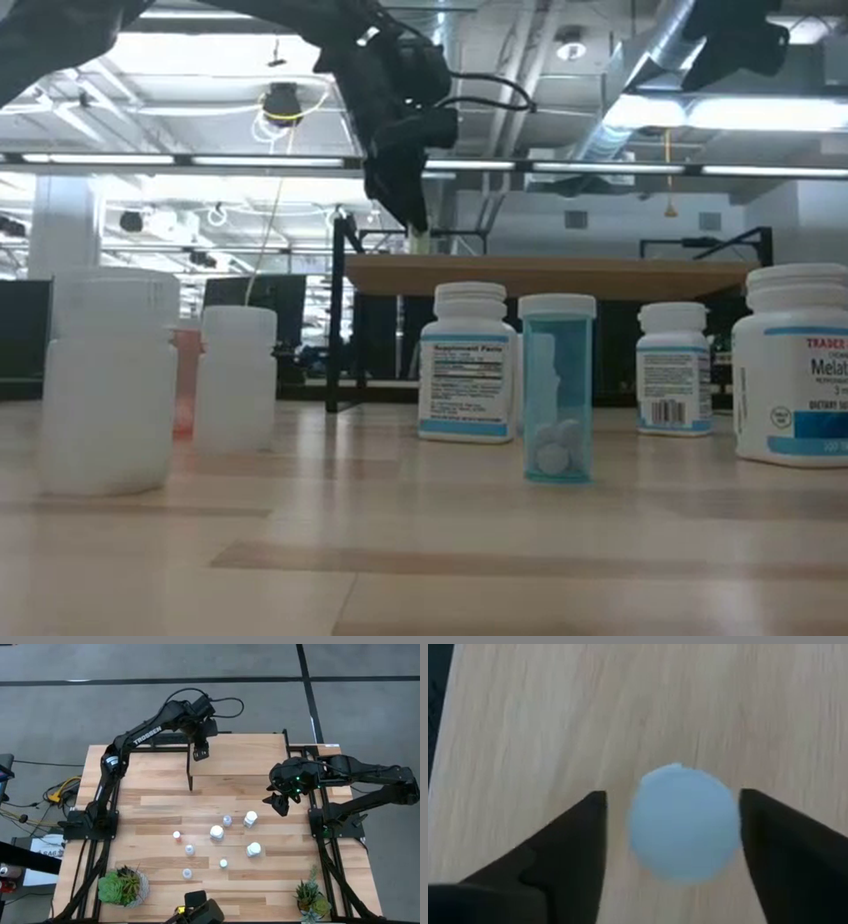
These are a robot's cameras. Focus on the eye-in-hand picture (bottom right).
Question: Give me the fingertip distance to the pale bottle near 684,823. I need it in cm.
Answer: The distance separating the pale bottle near 684,823 from the fingertips is 2.0 centimeters.

